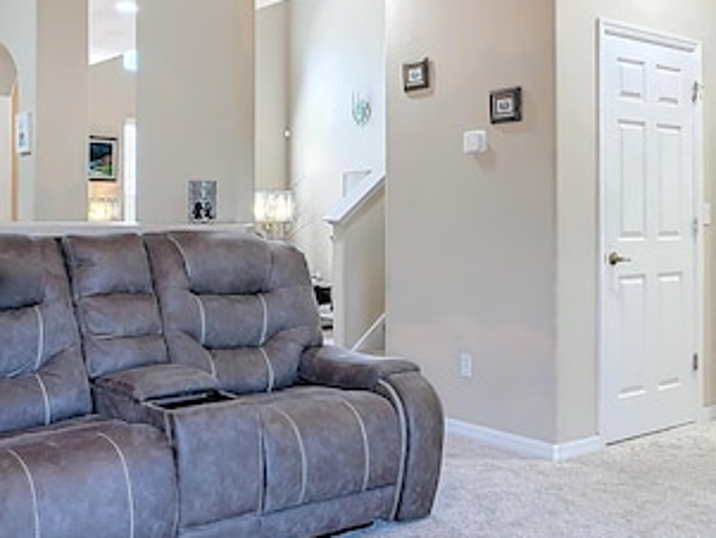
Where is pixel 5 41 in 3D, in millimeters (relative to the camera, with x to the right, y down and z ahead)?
(-2435, -1572, 5865)

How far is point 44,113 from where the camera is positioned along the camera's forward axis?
5.40m

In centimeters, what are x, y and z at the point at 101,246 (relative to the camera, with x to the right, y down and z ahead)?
(-95, -9, 318)

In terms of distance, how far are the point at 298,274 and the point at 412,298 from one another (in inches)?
48.4

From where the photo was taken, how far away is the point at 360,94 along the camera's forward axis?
32.3ft

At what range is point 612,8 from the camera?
4289 millimetres

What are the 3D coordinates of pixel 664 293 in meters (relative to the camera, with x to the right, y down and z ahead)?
(1.58, 0.12, 4.70)

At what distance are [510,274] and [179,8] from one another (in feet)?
6.98

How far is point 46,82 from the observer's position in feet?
17.7

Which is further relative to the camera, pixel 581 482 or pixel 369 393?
pixel 581 482

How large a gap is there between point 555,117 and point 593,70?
14.3 inches

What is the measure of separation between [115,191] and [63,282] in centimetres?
734

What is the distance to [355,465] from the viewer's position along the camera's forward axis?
2.98 meters

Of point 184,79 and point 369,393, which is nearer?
point 369,393

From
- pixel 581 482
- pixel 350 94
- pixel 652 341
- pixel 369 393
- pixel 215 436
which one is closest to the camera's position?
pixel 215 436

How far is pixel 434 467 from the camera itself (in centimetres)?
323

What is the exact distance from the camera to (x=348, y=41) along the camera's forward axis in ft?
32.9

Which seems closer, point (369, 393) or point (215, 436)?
point (215, 436)

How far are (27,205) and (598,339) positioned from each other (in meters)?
3.69

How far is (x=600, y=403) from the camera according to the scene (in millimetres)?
4348

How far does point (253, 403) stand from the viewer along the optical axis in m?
2.88

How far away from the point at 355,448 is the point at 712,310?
9.42 feet

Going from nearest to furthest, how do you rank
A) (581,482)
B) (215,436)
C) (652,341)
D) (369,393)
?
1. (215,436)
2. (369,393)
3. (581,482)
4. (652,341)
